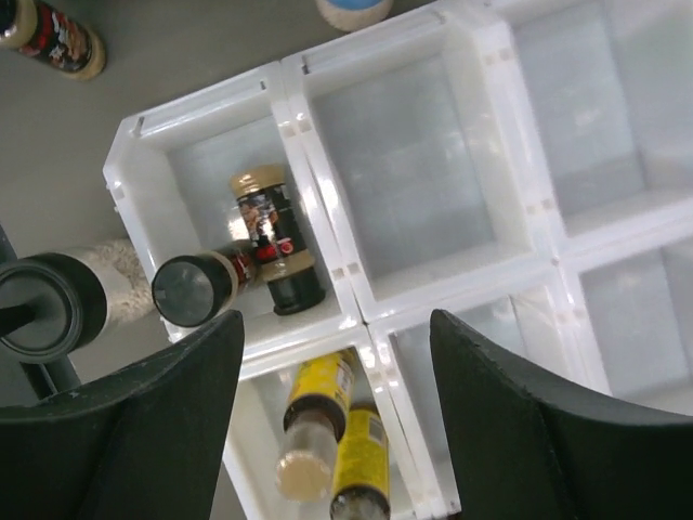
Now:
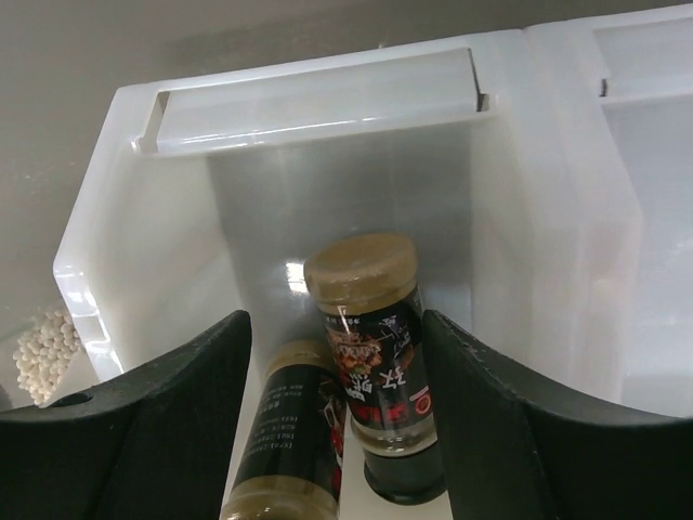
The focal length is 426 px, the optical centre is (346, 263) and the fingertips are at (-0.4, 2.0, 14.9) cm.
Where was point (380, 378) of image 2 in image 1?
[260, 229]
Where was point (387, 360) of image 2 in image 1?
[262, 219]
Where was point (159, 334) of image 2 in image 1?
[150, 210]
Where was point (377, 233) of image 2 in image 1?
[254, 169]
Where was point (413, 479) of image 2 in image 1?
[292, 293]
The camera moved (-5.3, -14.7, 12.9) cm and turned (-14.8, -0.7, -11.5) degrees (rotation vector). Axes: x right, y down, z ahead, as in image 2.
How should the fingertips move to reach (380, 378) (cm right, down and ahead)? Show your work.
Same point in image 1: (260, 229)
Lens distortion: small
With the camera's turn undone = (260, 229) rotated by (14.8, 0.7, 11.5) degrees = (281, 97)
Disparity in y = 97 - 378 = -281 px
Pixels from centre = 97 - 263 = -166 px
Depth = (focal length · move down - pixels from centre · move ahead) / disparity = (426 · (-14.7) - (-166) · 12.9) / (-281) = (-6262.2 - (-2141.4)) / (-281) = -4120.8 / (-281) = 14.7 cm
Right of the camera = (x - centre x) · depth / focal length = (380 - 346) · 14.7 / 426 = 1.2 cm
Down from the camera = (y - centre y) · depth / focal length = (378 - 263) · 14.7 / 426 = 4.0 cm
Offset = (right, down, depth) - fingertips = (1.2, 4.0, 14.7) - (-0.4, 2.0, 14.9) = (1.6, 2.0, -0.2) cm
If I closed now, would that point be between the fingertips? maybe
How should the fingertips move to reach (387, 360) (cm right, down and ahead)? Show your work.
Same point in image 1: (262, 219)
Lens distortion: small
With the camera's turn undone = (262, 219) rotated by (14.8, 0.7, 11.5) degrees = (285, 86)
Disparity in y = 86 - 360 = -274 px
Pixels from centre = 86 - 263 = -177 px
Depth = (focal length · move down - pixels from centre · move ahead) / disparity = (426 · (-14.7) - (-177) · 12.9) / (-274) = (-6262.2 - (-2283.3)) / (-274) = -3978.9 / (-274) = 14.5 cm
Right of the camera = (x - centre x) · depth / focal length = (387 - 346) · 14.5 / 426 = 1.4 cm
Down from the camera = (y - centre y) · depth / focal length = (360 - 263) · 14.5 / 426 = 3.3 cm
Offset = (right, down, depth) - fingertips = (1.4, 3.3, 14.5) - (-0.4, 2.0, 14.9) = (1.8, 1.3, -0.4) cm
If I closed now, would that point be between the fingertips? yes
